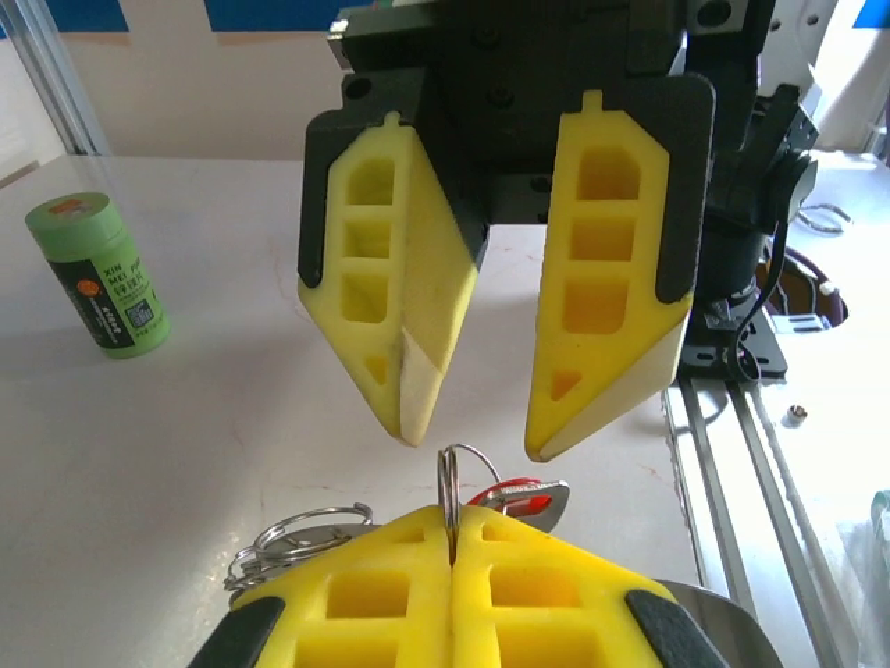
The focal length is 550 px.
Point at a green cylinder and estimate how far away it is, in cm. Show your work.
Pixel: (78, 230)
Endpoints: (60, 198), (149, 349)
Apparent span = √((149 − 60)² + (349 − 198)²) = 175 px
Real span ≈ 11.3 cm
Depth = focal length × real span / apparent span = 550 × 11.3 / 175 = 35.5 cm
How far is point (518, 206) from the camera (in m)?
0.157
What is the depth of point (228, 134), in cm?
74.0
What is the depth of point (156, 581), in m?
0.265
